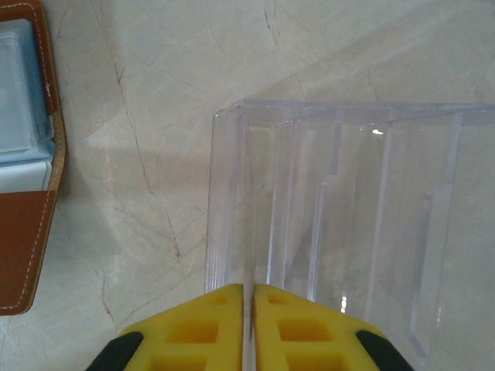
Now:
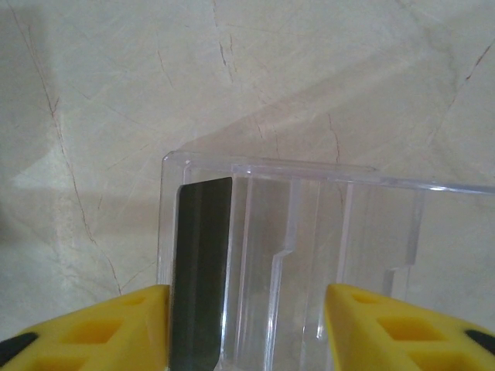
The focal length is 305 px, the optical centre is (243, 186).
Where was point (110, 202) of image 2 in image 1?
[167, 157]
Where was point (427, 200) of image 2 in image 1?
[470, 152]
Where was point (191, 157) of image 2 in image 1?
[238, 115]
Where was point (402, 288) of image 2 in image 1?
[444, 240]
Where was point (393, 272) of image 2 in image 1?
[434, 224]
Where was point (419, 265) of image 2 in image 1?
[462, 217]
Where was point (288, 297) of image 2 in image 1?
[329, 247]
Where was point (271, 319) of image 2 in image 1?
[312, 268]
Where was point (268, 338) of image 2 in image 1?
[310, 286]
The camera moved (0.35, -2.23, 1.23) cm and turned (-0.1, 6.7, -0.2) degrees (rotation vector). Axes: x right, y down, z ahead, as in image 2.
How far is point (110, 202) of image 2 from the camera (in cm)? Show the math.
In image 1: (167, 157)
Lens distortion: small
Without the rotation = (167, 157) rotated by (0.1, -6.7, 0.2) degrees = (128, 155)
Shift in y = 155 - 202 = -47 px
Pixels from centre = 155 - 186 = -31 px
Depth = (focal length * move down - pixels from centre * move ahead) / shift = (305 * (-2.23) - (-31) * 1.23) / (-47) = (-680.15 - (-38.13)) / (-47) = -642.02 / (-47) = 13.7 cm
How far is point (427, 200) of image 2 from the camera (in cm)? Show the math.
In image 1: (470, 152)
Lens distortion: small
Without the rotation = (470, 152) rotated by (0.1, -6.7, 0.2) degrees = (419, 155)
Shift in y = 155 - 200 = -45 px
Pixels from centre = 155 - 186 = -31 px
Depth = (focal length * move down - pixels from centre * move ahead) / shift = (305 * (-2.23) - (-31) * 1.23) / (-45) = (-680.15 - (-38.13)) / (-45) = -642.02 / (-45) = 14.3 cm
